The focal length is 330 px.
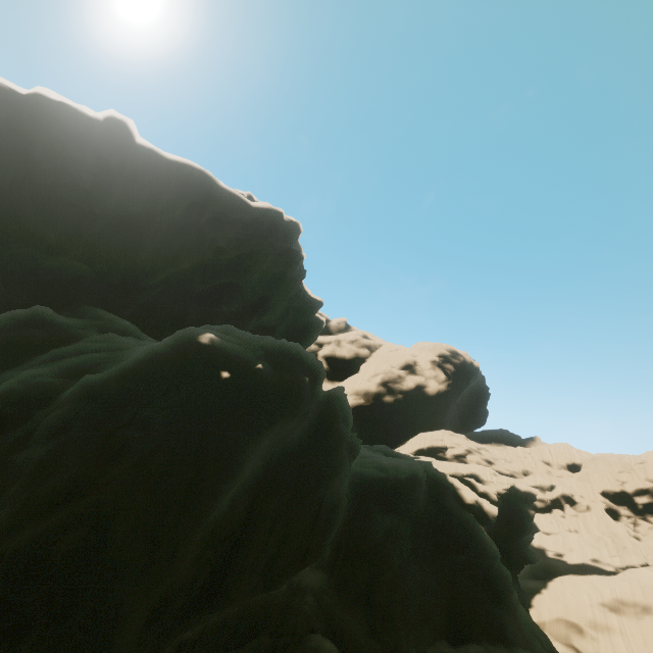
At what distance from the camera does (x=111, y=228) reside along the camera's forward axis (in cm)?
2752

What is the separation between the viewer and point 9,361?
630 inches

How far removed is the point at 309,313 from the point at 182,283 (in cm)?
2689

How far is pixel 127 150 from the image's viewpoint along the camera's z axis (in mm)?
28859

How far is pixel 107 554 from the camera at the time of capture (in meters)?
8.77

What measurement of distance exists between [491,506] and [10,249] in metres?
40.4

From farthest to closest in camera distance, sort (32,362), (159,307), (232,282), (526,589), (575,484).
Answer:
(575,484) > (526,589) > (232,282) > (159,307) > (32,362)

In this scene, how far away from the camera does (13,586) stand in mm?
7570

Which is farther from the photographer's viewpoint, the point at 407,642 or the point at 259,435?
the point at 407,642

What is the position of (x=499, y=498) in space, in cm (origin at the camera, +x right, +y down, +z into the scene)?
(1664, 1655, 3142)

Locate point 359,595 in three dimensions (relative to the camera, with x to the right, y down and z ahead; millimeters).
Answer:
(1750, 14191, 17234)

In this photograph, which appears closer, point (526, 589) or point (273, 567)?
point (273, 567)

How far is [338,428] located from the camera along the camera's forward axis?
17.3 metres

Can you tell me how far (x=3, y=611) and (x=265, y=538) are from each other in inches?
321

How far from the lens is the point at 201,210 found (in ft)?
97.6

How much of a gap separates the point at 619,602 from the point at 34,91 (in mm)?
72531

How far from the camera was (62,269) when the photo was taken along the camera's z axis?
77.5 feet

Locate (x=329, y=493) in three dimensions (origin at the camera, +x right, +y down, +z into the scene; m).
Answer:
(0.12, 8.09, 15.84)

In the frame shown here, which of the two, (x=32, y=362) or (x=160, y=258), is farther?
(x=160, y=258)

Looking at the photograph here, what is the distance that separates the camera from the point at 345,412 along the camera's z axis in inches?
784

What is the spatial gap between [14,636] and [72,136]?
1280 inches

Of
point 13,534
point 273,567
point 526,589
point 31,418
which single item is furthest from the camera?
point 526,589

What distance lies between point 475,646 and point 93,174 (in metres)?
42.2
